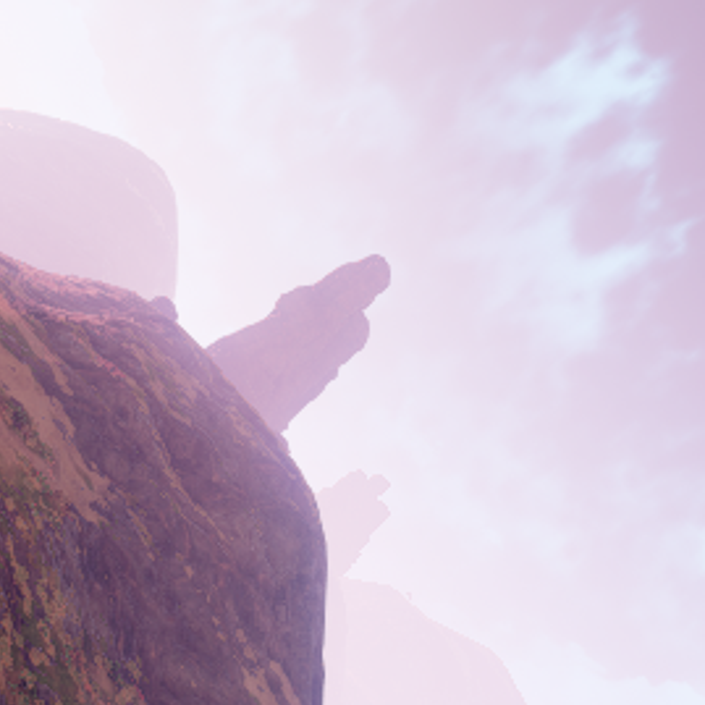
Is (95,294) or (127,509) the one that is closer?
(127,509)

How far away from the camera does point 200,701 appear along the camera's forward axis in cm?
4366

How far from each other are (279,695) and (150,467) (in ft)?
54.2

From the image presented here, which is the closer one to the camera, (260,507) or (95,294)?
(260,507)

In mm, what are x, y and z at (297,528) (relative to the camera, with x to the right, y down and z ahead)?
(-4890, 13442, 64821)

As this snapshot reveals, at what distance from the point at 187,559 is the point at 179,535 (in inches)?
59.6

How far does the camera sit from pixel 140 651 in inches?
1654

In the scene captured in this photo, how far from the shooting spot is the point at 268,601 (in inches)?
2250

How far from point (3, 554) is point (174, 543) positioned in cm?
1973

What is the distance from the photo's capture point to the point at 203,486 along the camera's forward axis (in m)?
57.8

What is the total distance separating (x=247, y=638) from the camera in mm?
53062

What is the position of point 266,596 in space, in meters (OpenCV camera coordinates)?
(-6.41, 16.45, 56.86)

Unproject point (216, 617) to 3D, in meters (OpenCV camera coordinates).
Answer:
(-8.56, 15.72, 49.53)

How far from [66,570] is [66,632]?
3.14m

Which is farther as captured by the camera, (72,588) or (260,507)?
(260,507)

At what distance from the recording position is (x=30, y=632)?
100 feet

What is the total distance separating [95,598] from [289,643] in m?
22.0

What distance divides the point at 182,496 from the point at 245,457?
1202 cm

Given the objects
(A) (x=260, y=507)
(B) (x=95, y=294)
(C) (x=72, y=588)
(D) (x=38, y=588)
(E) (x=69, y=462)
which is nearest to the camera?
(D) (x=38, y=588)

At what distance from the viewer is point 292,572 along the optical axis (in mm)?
61026

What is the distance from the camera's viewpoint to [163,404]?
58.5 meters

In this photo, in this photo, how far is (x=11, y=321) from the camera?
47.6 meters

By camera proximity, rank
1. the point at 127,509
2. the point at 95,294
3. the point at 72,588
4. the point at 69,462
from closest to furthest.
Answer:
the point at 72,588, the point at 69,462, the point at 127,509, the point at 95,294
